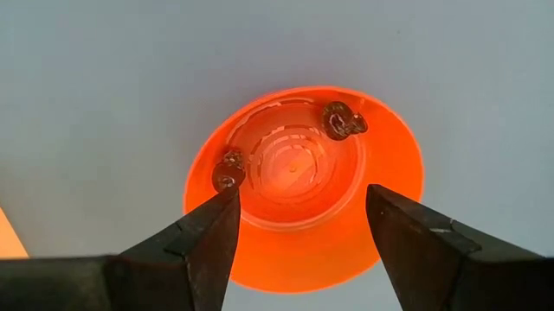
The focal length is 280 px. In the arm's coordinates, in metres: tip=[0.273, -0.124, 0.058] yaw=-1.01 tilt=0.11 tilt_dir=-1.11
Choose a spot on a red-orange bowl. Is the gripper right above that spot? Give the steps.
Red-orange bowl: pixel (302, 187)
Going straight down, the gripper lands at: (282, 147)
Offset right in the picture ≈ 0.014 m
Offset up in the picture ≈ -0.027 m
Picture right, in the arm's axes = (cos(yaw), sin(yaw)) = (cos(-1.01), sin(-1.01)) = (0.532, -0.847)
Picture up, in the arm's axes = (-sin(yaw), cos(yaw)) = (0.847, 0.532)
Move = offset right * picture right + offset up * picture up = 0.014 * (0.532, -0.847) + (-0.027) * (0.847, 0.532) = (-0.015, -0.026) m
Goal = tip + move = (0.273, -0.124) + (-0.015, -0.026) = (0.258, -0.150) m
Length of the move = sqrt((-0.015)^2 + (-0.026)^2) = 0.030 m
Lined up (within 0.02 m)? 0.030 >= 0.02, so no
